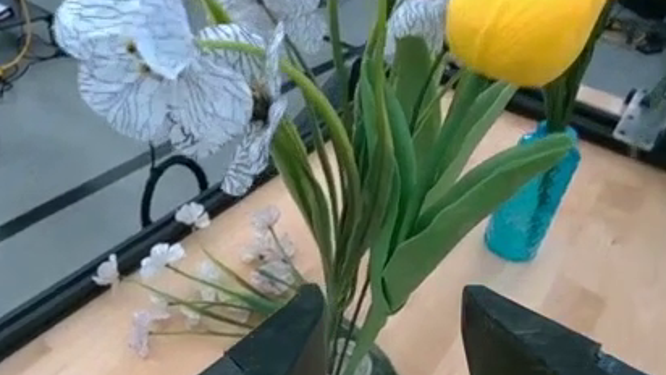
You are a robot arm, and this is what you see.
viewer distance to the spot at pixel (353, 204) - 7.0 inches
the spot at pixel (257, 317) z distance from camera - 17.0 inches
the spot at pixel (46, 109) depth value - 90.8 inches
